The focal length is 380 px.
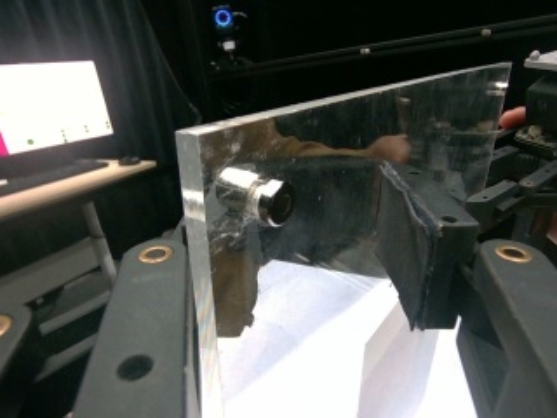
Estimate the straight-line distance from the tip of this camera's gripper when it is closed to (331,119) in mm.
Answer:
25

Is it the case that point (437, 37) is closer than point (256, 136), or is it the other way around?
point (256, 136)

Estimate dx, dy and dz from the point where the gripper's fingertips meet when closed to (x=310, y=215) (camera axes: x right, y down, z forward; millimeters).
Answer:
(2, 6, 7)

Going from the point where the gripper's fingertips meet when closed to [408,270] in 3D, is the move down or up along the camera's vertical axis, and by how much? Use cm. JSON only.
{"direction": "down", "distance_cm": 2.0}

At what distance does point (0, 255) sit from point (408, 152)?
222.5 cm

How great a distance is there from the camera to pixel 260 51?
1463 millimetres

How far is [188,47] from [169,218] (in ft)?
5.18

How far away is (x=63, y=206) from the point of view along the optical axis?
1.23 m

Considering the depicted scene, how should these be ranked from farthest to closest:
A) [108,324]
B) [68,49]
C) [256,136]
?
[68,49] > [256,136] > [108,324]

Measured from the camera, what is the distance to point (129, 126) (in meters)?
2.22

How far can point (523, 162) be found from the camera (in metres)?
0.26

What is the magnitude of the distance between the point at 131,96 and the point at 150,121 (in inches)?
6.87

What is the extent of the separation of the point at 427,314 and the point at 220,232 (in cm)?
5.1

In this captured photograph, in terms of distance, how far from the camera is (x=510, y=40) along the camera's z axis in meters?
0.91

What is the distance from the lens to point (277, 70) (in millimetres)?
1374

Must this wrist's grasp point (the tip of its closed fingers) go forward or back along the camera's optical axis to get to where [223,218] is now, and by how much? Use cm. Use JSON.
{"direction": "back", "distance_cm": 1.9}

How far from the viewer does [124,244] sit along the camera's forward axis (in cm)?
253.1

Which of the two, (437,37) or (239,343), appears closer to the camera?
(239,343)

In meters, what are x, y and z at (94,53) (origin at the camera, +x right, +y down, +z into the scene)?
(-0.974, -0.828, 2.028)

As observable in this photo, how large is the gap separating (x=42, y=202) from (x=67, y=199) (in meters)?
0.07

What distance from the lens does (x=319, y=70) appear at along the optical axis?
51.04 inches

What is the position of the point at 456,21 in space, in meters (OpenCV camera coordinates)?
(0.496, -0.520, 1.027)

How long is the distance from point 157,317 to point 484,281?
0.199 ft

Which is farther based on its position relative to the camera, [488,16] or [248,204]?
[488,16]

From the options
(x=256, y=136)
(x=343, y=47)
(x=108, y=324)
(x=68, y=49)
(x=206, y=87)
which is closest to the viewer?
(x=108, y=324)

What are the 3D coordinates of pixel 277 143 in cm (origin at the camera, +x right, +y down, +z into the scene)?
(0.0, -1.7, 9.7)

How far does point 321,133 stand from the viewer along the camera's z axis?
0.11 meters
